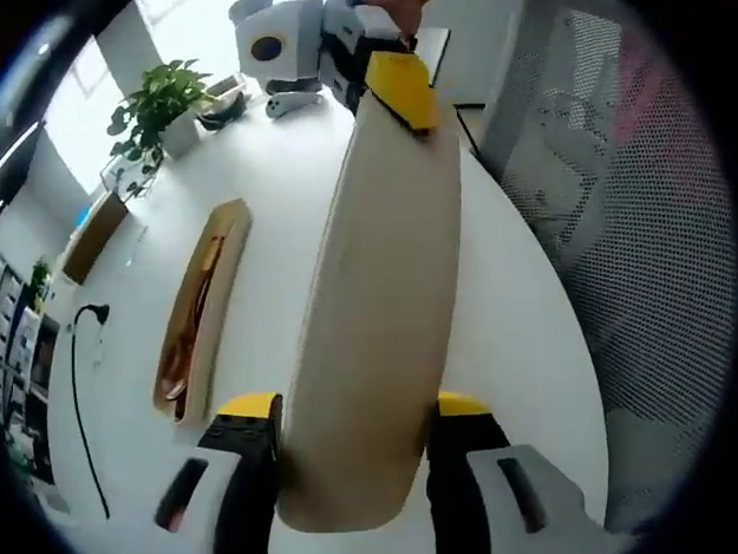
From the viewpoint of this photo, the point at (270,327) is 178 mm away.
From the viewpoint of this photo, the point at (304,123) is 407 mm away.
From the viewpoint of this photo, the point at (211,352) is 167 mm away.
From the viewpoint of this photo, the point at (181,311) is 180 mm away.
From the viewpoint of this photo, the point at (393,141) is 96 mm away.
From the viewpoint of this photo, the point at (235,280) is 212 mm away.
